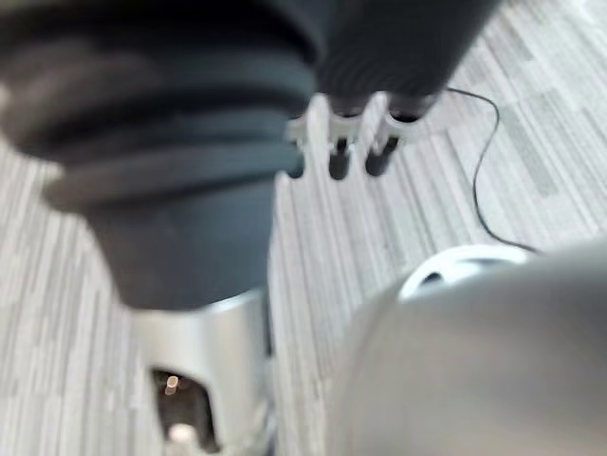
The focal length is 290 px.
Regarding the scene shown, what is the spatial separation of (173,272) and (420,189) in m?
0.64

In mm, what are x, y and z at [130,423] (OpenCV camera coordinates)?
(-429, 475, 736)

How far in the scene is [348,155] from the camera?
15.5cm

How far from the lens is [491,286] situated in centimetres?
11.4

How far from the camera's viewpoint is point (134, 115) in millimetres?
45

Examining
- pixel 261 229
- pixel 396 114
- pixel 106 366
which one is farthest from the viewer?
pixel 106 366

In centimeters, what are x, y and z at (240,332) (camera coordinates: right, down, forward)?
(-1.3, 2.2, 6.6)

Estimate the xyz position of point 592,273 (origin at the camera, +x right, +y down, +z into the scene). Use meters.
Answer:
(0.090, 0.010, 0.086)

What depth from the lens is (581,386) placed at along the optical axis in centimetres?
7.7

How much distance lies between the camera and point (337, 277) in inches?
25.31

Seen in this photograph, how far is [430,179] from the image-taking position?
0.62 meters

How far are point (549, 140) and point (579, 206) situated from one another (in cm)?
14.1

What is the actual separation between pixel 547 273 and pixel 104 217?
0.426 feet

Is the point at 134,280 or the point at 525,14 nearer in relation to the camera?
the point at 134,280

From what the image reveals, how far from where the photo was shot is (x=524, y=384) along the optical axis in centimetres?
8.4

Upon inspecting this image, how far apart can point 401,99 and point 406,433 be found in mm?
135

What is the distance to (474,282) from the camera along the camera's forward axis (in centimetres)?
12.3

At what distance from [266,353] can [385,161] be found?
120mm

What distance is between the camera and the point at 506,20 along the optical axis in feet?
2.12

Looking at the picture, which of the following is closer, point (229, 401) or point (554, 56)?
point (229, 401)

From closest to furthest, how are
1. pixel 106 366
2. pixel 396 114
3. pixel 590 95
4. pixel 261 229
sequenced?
pixel 261 229 < pixel 396 114 < pixel 590 95 < pixel 106 366

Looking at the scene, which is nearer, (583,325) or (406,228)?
(583,325)

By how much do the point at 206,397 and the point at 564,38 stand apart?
90.1 cm
